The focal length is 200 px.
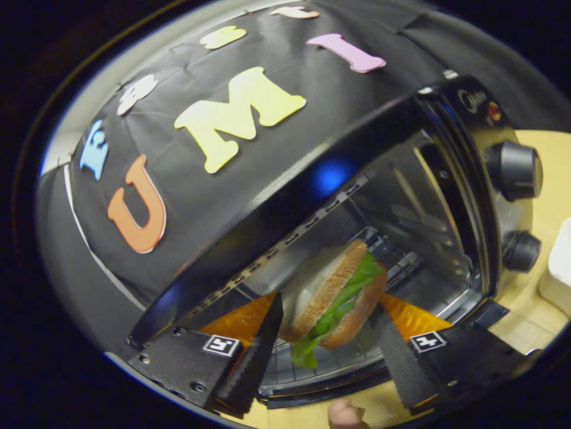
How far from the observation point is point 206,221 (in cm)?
51.9

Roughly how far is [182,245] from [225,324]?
515mm

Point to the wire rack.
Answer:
(347, 356)

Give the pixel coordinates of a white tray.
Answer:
[570,265]

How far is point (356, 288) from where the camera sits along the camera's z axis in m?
0.107

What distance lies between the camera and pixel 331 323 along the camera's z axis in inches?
3.99

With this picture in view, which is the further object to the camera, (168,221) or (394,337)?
(168,221)

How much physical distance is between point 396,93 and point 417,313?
69.3 cm

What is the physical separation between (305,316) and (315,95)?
599 millimetres

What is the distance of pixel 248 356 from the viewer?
64mm

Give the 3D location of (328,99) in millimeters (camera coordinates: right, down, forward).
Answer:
(108, -387, 462)

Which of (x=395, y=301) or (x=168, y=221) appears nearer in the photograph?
(x=395, y=301)

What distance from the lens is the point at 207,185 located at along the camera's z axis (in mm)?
511

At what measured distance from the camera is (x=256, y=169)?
504 mm

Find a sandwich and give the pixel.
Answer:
(332, 295)

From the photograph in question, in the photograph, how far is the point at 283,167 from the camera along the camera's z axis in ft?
1.637

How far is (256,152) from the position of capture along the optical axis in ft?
1.635

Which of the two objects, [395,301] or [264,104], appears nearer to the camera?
[395,301]

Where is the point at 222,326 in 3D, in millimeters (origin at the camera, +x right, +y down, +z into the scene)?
(-42, 75, 92)

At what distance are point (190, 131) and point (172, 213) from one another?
28.6 centimetres
